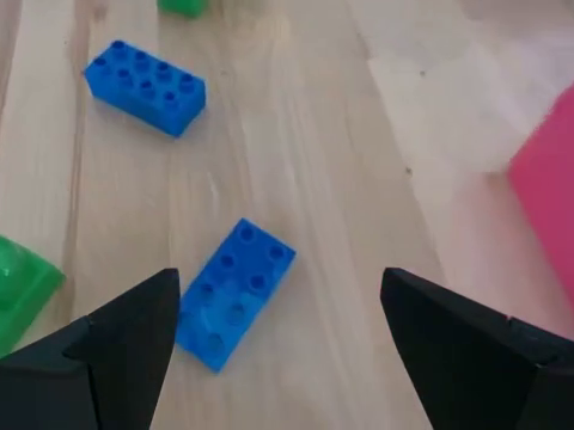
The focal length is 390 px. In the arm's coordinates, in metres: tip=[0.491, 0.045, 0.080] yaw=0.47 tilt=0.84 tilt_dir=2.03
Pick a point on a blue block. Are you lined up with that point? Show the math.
Blue block: at (236, 293)
Where the gripper would land, going straight down: (263, 335)
Gap right in the image: about -0.013 m
Gap up in the image: about 0.014 m
Image right, in the arm's axes = (cos(yaw), sin(yaw)) = (cos(0.47), sin(0.47)) = (0.892, 0.453)
Image up, in the arm's axes = (-sin(yaw), cos(yaw)) = (-0.453, 0.892)
Move = gap right * image right + gap up * image up = -0.013 * (0.892, 0.453) + 0.014 * (-0.453, 0.892) = (-0.018, 0.007) m
New position = tip + move = (0.491, 0.045) + (-0.018, 0.007) = (0.473, 0.052) m
Distance to move = sqrt((-0.018)^2 + 0.007^2) = 0.019 m
Lined up (within 0.02 m)? 0.019 < 0.02, so yes
